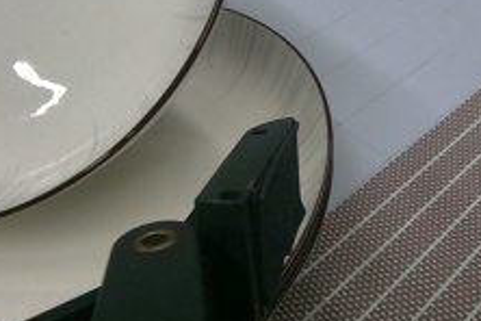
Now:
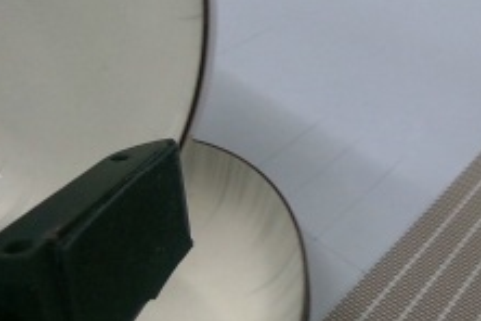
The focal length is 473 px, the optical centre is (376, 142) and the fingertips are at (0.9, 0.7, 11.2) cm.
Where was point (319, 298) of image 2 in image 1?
[341, 179]
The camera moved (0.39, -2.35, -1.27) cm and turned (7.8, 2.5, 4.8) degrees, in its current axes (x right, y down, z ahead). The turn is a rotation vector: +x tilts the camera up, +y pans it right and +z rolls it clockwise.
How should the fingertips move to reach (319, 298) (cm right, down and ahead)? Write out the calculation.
Match in image 1: (341, 179)
Lens distortion: small
Corrected for the turn = (341, 179) rotated by (-7.8, -2.5, -4.8) degrees = (325, 249)
Shift in y = 249 - 298 = -49 px
Pixels from centre = 249 - 142 = 107 px
Depth = (focal length * move down - pixels from centre * move ahead) / shift = (473 * (-2.35) - 107 * (-1.27)) / (-49) = (-1111.55 - (-135.89)) / (-49) = -975.66 / (-49) = 19.9 cm
Right of the camera = (x - centre x) * depth / focal length = (319 - 376) * 19.9 / 473 = -2.4 cm
Down from the camera = (y - centre y) * depth / focal length = (298 - 142) * 19.9 / 473 = 6.6 cm
Offset = (right, down, depth) - fingertips = (-2.4, 6.6, 19.9) - (0.9, 0.7, 11.2) = (-3.3, 5.9, 8.7) cm
Between the fingers? no
